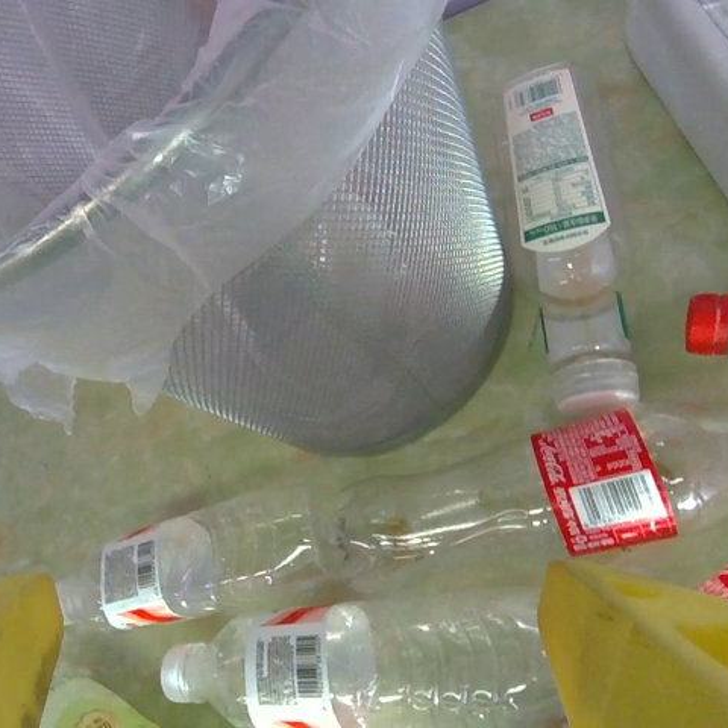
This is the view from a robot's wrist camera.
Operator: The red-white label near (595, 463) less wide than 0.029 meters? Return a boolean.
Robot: false
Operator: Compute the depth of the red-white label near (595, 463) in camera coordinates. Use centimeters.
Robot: 26.2 centimeters
